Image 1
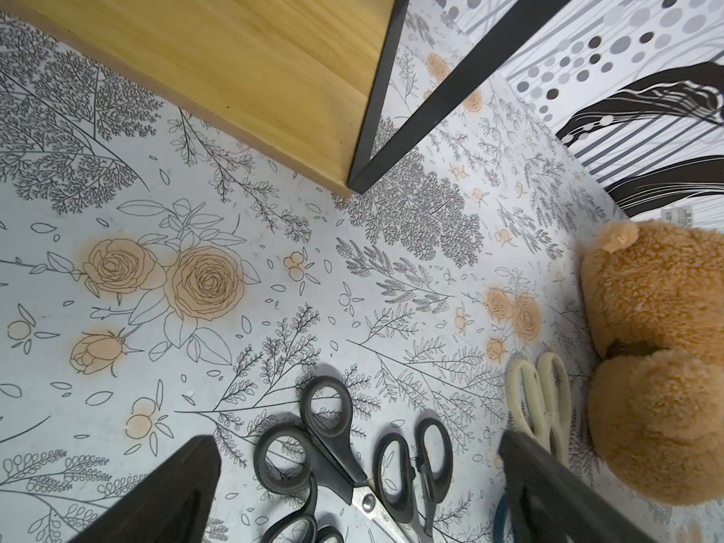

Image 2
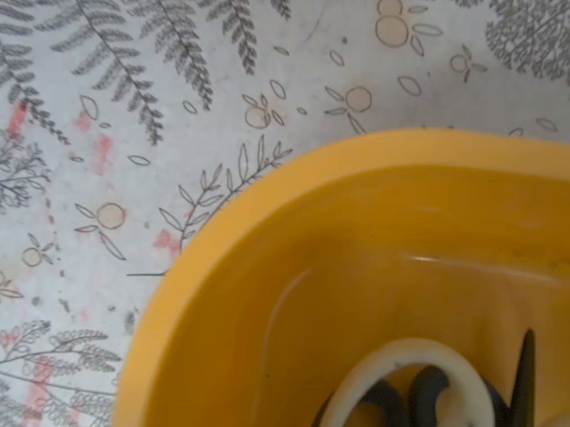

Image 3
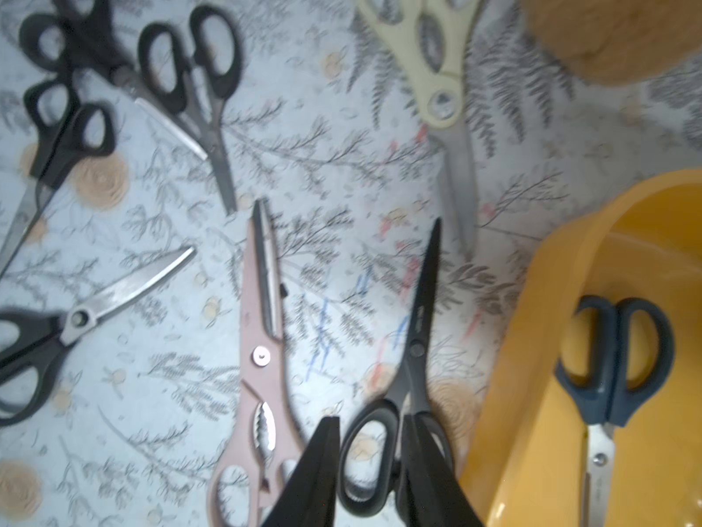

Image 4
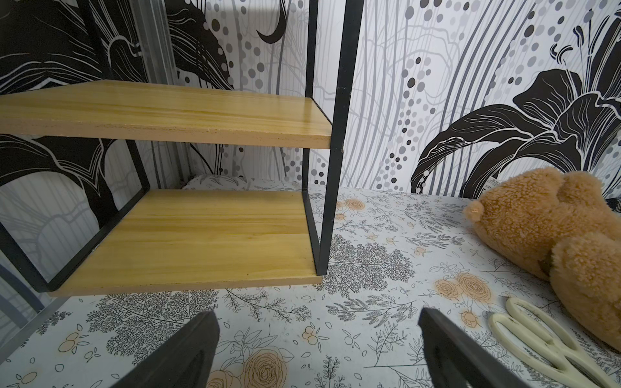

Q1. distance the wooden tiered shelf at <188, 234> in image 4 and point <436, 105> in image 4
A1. Somewhere around 49.3cm.

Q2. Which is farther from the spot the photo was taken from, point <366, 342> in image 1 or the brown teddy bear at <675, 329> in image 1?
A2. The brown teddy bear at <675, 329> in image 1 is farther.

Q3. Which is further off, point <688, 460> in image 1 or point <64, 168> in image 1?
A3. Point <688, 460> in image 1 is more distant.

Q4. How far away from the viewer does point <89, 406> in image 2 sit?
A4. Its depth is about 12.5cm.

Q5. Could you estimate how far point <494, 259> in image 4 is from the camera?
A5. It's 34.6cm away.

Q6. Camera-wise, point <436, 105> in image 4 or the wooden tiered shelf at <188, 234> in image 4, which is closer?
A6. Closer: the wooden tiered shelf at <188, 234> in image 4

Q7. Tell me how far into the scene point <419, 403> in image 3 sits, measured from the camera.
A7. Roughly 17.9cm.

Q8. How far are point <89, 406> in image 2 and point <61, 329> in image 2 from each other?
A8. ~2.5cm

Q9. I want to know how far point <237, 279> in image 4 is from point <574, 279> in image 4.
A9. That's roughly 36.9cm.

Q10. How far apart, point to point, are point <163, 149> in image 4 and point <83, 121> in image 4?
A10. My estimate is 31.8cm.

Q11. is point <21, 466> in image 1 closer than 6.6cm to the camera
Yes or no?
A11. No.

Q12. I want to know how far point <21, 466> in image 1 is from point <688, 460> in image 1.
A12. roughly 41.3cm

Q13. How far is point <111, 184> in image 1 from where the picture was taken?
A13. Approximately 15.5cm.

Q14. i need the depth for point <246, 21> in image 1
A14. Around 19.8cm.

